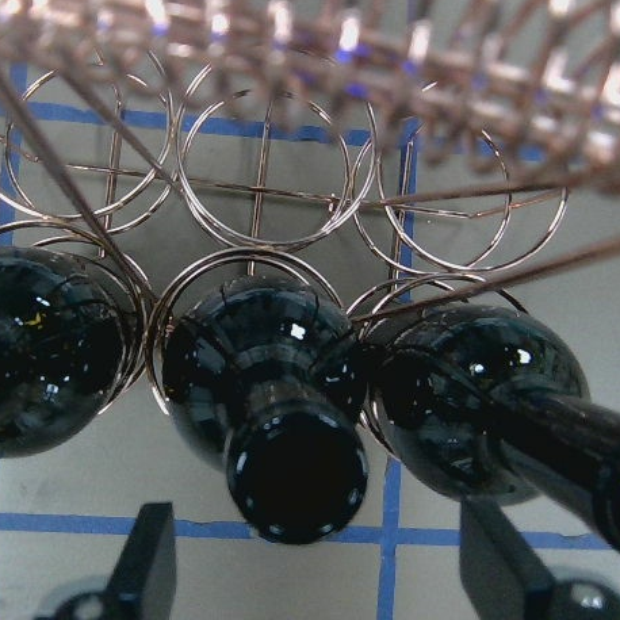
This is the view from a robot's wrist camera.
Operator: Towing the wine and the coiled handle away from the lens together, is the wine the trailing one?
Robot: no
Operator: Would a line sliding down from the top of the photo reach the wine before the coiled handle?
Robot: no
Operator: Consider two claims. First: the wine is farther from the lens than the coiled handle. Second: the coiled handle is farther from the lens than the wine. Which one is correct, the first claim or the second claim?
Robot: the first claim
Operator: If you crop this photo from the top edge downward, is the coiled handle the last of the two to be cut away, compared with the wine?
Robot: no
